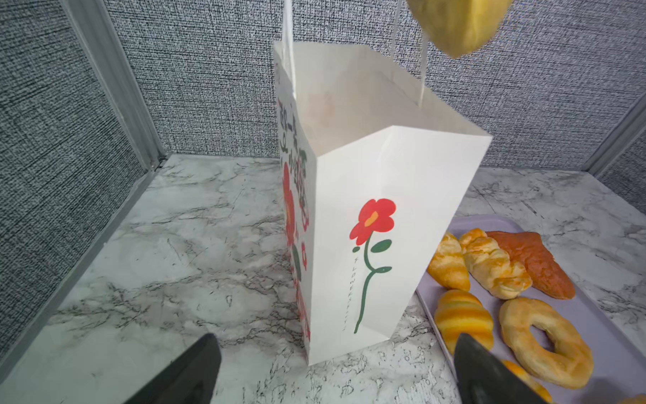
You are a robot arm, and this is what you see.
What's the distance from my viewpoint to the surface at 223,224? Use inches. 16.9
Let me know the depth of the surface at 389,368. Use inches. 11.1
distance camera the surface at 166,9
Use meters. 0.447
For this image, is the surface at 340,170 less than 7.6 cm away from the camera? No.
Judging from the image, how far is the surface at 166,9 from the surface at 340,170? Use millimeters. 528
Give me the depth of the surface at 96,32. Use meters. 0.445
